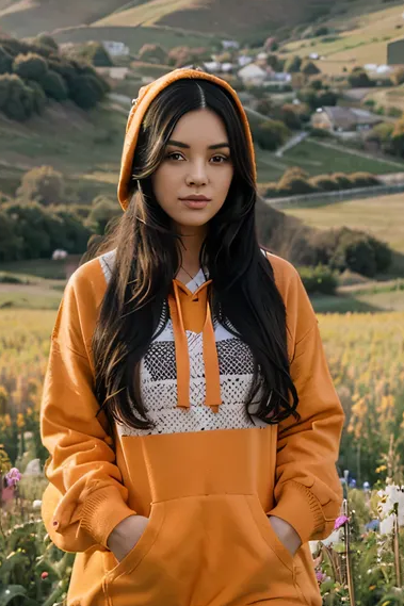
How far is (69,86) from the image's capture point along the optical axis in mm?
7553

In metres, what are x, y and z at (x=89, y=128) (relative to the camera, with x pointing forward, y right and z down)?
(7.55, -0.79, -1.22)

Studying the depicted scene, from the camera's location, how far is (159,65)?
7901mm

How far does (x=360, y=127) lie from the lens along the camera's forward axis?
7.97 meters

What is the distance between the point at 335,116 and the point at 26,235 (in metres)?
2.57

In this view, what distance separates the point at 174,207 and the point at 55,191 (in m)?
5.34

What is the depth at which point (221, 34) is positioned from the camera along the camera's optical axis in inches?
316

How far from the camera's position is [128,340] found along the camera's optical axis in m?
2.02

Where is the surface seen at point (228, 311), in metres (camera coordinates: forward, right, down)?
(2.07, 0.05, 0.02)

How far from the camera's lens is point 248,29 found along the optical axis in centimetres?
808

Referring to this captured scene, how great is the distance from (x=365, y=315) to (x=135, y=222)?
5.22m

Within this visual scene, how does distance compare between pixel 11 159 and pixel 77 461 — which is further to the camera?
pixel 11 159

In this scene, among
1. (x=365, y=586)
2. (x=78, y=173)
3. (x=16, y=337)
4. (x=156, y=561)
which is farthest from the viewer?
(x=78, y=173)

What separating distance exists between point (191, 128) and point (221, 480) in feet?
2.13

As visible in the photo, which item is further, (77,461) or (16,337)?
(16,337)

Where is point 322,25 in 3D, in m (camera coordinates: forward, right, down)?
(8.07, 0.90, -2.07)

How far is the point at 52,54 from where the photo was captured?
7.50 m

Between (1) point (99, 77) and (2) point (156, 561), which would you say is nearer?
(2) point (156, 561)

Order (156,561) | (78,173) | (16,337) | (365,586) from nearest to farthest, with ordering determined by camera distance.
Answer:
(156,561) < (365,586) < (16,337) < (78,173)

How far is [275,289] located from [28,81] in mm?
5662

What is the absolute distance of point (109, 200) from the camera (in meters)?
7.34

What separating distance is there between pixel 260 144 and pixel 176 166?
5766 millimetres

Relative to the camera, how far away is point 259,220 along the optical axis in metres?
7.20
